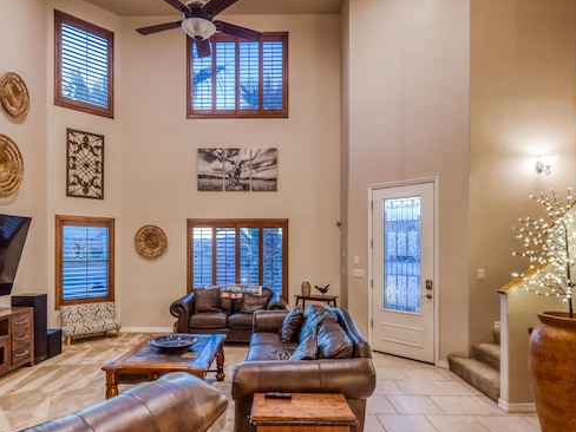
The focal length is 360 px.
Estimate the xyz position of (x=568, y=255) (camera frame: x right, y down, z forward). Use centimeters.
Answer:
(241, 34, 332)

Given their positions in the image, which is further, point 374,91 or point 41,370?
point 374,91

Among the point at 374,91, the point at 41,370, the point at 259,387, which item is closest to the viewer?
the point at 259,387

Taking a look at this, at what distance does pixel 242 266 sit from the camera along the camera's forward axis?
6.60 meters

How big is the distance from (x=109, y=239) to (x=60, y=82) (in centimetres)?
277

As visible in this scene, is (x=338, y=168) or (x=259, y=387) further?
(x=338, y=168)

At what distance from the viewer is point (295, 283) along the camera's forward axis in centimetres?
666

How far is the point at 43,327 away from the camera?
468 cm

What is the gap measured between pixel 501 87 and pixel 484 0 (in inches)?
43.9

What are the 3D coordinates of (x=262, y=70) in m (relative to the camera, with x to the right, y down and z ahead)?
(-0.49, -2.74, 6.82)

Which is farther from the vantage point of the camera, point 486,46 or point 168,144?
point 168,144

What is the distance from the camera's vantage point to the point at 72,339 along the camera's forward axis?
18.6 ft

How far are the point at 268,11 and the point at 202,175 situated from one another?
3275 mm

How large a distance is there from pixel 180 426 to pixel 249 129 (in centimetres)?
591

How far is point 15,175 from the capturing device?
4.89 meters

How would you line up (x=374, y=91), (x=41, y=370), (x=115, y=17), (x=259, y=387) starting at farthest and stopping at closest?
1. (x=115, y=17)
2. (x=374, y=91)
3. (x=41, y=370)
4. (x=259, y=387)

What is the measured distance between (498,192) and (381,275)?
72.2 inches

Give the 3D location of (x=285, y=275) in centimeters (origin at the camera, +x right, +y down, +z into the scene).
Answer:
(-7, 108, 663)

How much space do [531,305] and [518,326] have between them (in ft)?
0.80

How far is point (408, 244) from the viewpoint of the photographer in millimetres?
5165

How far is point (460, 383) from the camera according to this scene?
4.32m

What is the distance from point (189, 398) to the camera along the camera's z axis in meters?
1.46

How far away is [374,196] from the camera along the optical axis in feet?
18.1
